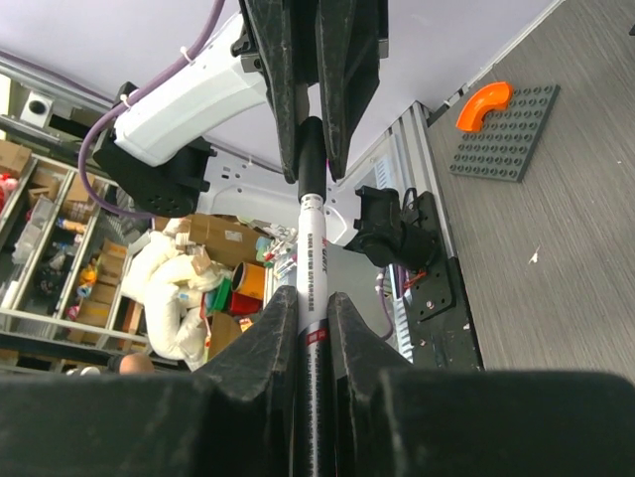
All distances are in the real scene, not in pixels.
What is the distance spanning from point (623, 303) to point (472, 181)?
26.7 centimetres

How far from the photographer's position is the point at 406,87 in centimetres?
76.9

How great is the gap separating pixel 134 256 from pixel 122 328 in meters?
0.628

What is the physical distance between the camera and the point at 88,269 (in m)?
3.687

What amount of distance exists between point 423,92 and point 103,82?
0.567 meters

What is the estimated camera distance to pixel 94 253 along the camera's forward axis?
378.3cm

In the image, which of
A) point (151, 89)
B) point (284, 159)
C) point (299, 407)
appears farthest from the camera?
point (151, 89)

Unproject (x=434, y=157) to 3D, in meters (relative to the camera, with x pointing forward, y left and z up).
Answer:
(0.701, -0.192, 0.132)

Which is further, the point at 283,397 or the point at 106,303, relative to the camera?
the point at 106,303

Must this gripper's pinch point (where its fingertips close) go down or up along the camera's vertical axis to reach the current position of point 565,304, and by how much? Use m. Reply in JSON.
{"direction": "down", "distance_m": 0.048}

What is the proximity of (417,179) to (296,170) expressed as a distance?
22.32 inches

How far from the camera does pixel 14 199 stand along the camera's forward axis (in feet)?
12.036

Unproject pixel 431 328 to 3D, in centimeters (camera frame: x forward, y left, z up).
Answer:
(58.1, -15.6, -12.3)

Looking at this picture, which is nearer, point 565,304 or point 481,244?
point 565,304

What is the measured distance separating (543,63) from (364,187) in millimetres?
290

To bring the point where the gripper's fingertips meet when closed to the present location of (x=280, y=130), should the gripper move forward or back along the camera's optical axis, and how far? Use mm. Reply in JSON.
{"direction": "forward", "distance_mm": 28}

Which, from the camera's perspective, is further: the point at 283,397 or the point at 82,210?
the point at 82,210

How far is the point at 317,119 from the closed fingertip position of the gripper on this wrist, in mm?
78

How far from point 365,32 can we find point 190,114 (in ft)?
0.706

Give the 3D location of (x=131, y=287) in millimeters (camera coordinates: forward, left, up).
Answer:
(3522, 1520, -403)

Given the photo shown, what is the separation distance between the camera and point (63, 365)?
3.692 meters

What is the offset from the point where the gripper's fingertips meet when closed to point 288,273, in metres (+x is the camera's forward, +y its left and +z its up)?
(0.873, 0.068, -0.064)

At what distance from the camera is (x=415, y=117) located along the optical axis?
77.8 centimetres

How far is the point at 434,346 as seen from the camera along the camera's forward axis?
1.864ft

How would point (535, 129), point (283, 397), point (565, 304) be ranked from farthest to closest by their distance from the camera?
1. point (535, 129)
2. point (565, 304)
3. point (283, 397)

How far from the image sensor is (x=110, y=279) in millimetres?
3751

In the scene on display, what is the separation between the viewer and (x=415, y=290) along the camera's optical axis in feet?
2.045
